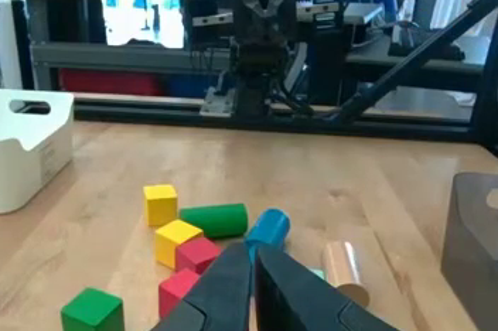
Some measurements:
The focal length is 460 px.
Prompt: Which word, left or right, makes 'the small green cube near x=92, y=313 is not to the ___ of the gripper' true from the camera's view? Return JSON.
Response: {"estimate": "right"}

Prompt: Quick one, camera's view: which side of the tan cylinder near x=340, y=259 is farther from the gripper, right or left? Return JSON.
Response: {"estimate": "right"}

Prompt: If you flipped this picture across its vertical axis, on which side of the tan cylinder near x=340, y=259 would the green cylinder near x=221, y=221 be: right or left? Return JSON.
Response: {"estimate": "right"}

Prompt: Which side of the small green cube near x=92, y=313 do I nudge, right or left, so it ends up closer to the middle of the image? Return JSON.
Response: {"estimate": "left"}

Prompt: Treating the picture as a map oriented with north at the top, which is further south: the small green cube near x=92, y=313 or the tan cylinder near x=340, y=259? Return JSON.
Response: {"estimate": "the small green cube"}

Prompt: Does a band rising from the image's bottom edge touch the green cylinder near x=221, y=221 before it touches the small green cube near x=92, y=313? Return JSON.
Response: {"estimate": "no"}

